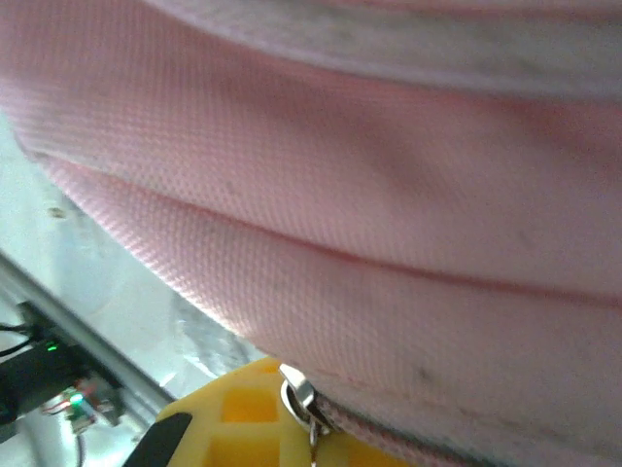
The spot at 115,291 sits 33 cm from the camera.
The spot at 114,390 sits 40 cm from the camera.
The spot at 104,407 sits 41 cm from the camera.
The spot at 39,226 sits 38 cm from the camera.
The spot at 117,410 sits 41 cm from the camera.
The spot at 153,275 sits 29 cm from the camera.
